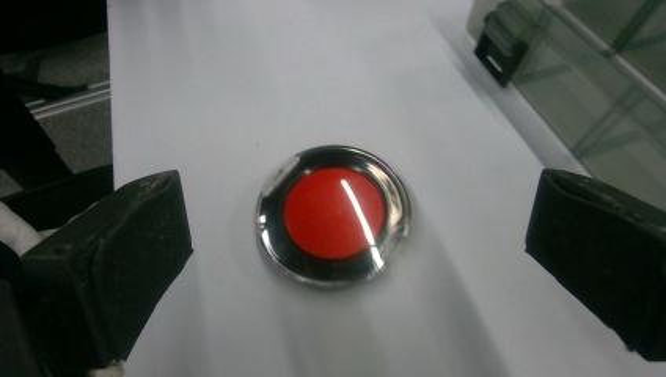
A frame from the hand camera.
(1) Find out if the spot at pixel column 445, row 270 is farther than 200 mm from the camera
Solution: no
(2) how far away is the spot at pixel column 468, row 269 from the camera in this shot
Solution: 131 mm
(3) does the button @ column 333, row 211 sit further than 90 mm away from the lens
Solution: yes
(4) From where this photo was taken, how far away is the spot at pixel column 95, row 145?
Solution: 949 mm
